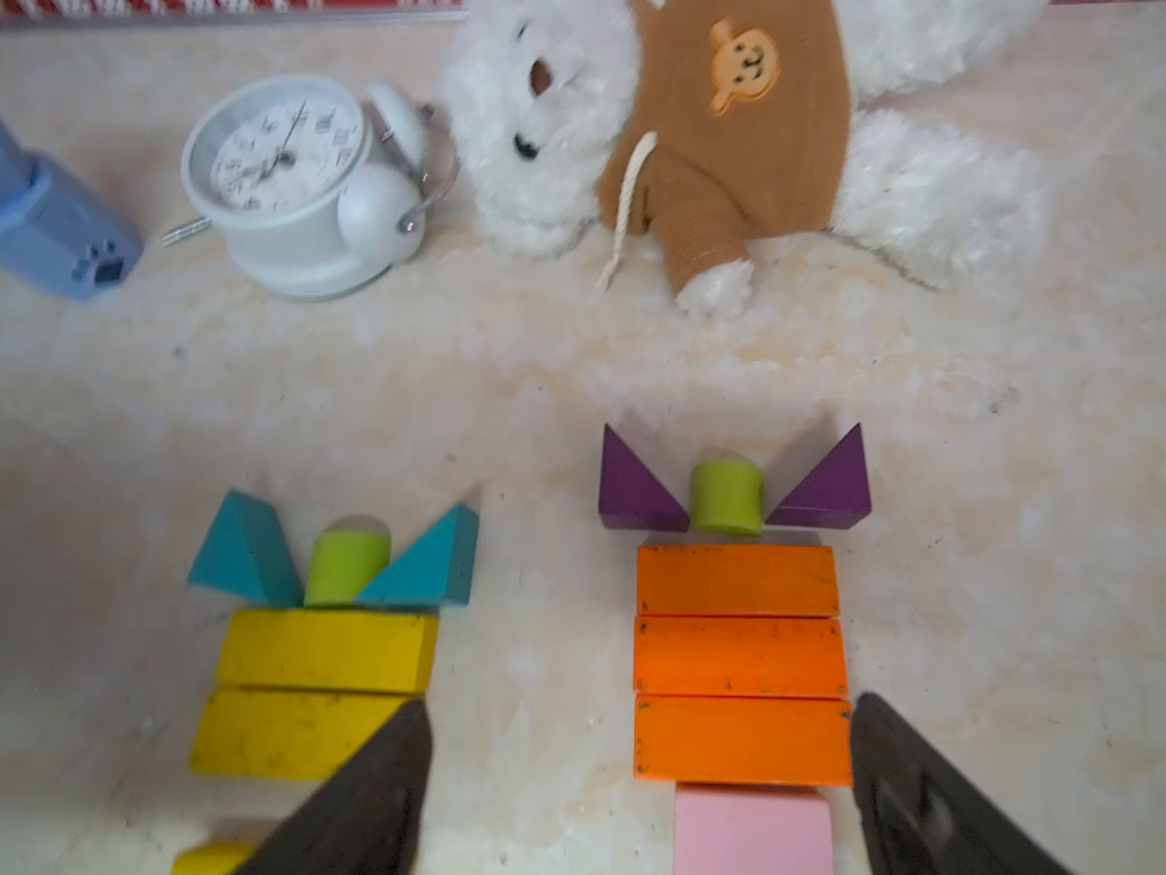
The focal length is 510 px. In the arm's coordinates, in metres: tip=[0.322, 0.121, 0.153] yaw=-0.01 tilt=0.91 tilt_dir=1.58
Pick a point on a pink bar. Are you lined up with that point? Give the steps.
Pink bar: pixel (753, 837)
Spot straight below the gripper: (642, 720)
Offset right in the picture ~ 0.042 m
Offset up in the picture ~ -0.037 m
Picture right, in the arm's axes = (cos(yaw), sin(yaw)) = (cos(-0.01), sin(-0.01)) = (1.000, -0.010)
Picture up, in the arm's axes = (-sin(yaw), cos(yaw)) = (0.010, 1.000)
Move = offset right * picture right + offset up * picture up = 0.042 * (1.000, -0.010) + (-0.037) * (0.010, 1.000) = (0.042, -0.037) m
Target = tip + move = (0.322, 0.121) + (0.042, -0.037) = (0.364, 0.084) m
Distance to move = sqrt(0.042**2 + (-0.037)**2) = 0.056 m
Lined up (within 0.02 m)? 0.056 >= 0.02, so no
